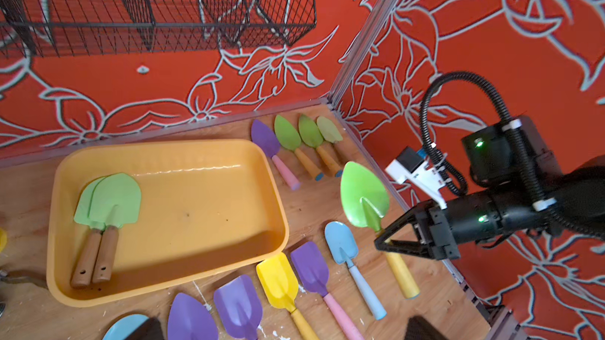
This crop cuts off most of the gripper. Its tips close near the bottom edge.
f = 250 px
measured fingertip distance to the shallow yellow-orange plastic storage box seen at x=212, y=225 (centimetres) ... 43
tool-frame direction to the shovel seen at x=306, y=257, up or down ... down
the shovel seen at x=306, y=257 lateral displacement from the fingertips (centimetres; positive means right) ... +5
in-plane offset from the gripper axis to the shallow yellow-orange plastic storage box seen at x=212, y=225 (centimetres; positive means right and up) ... [-14, -20]
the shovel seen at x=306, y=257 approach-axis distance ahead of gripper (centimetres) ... 34
